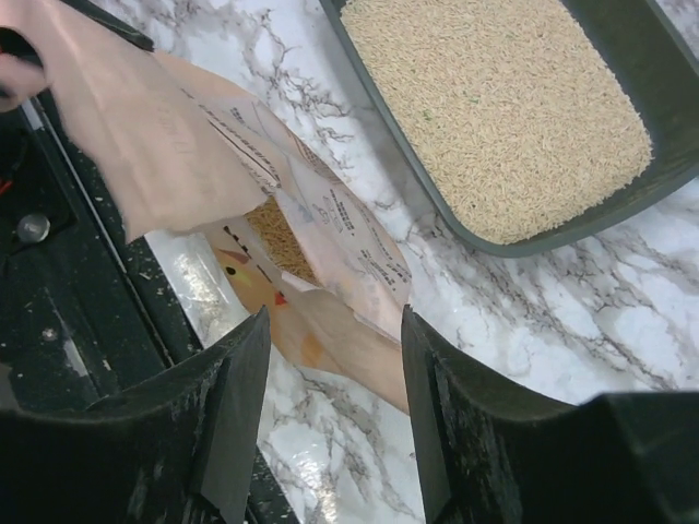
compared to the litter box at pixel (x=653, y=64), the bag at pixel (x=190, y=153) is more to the left in this shot.
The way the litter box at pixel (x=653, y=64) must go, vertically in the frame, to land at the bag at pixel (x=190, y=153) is down.
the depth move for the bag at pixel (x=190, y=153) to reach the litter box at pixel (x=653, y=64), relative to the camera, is farther
